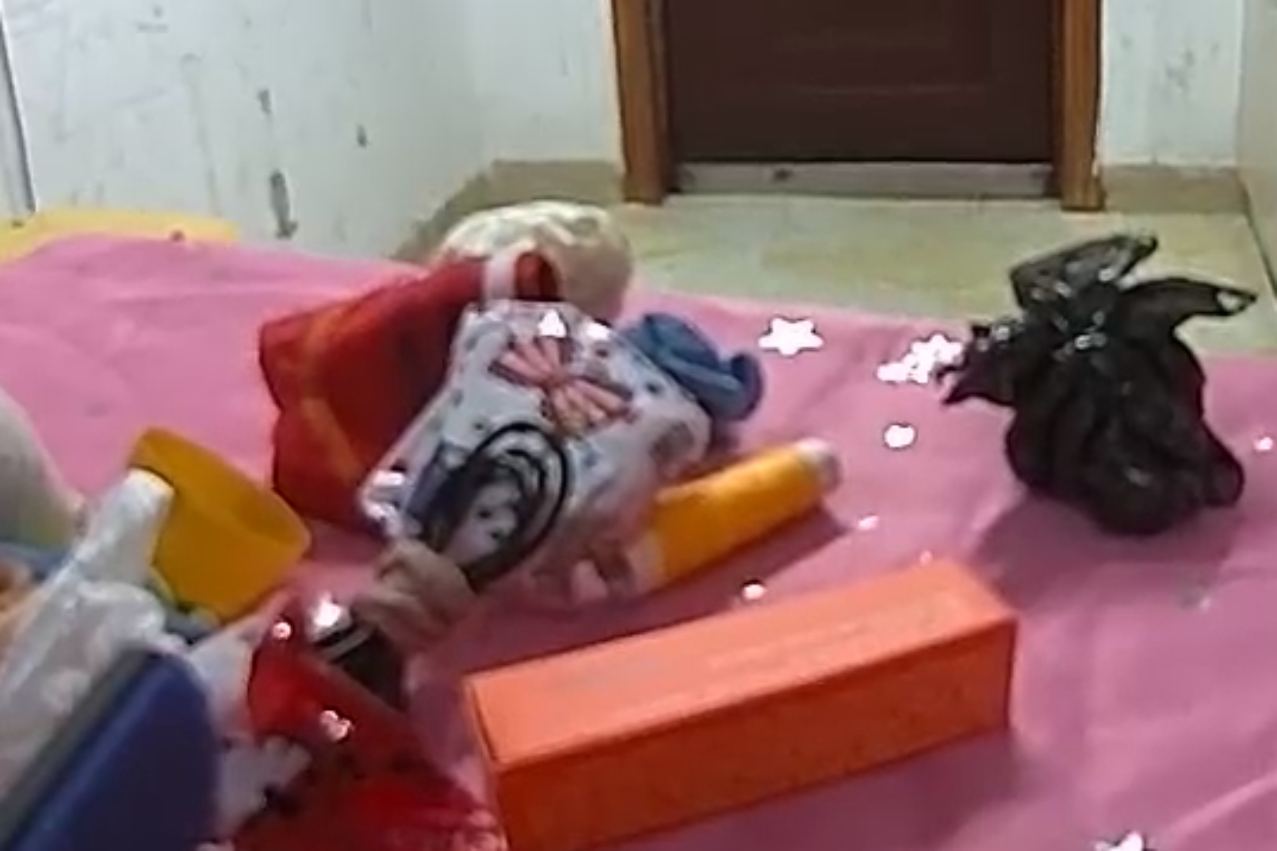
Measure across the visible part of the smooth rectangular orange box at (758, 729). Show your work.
True span ≈ 3.3 cm
Edge pixels: (727, 609), (776, 798)
Span in pixels = √((776 − 727)² + (798 − 609)²) = 195 px
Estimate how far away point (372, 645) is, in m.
0.248
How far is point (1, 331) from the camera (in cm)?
42.2
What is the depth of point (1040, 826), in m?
0.224
